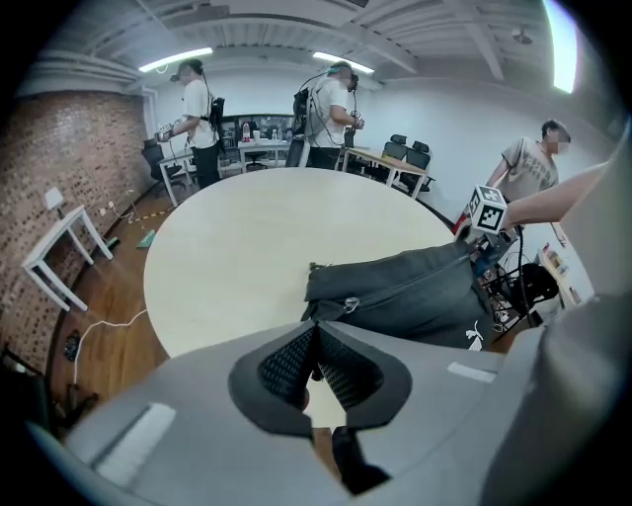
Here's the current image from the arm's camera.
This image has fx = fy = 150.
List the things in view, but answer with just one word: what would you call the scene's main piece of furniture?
Table

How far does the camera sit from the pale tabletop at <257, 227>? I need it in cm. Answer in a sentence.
The camera is separated from the pale tabletop at <257, 227> by 36.4 cm.

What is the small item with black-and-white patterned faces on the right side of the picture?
A cube with printed markers

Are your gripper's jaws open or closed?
Slightly open, tips together

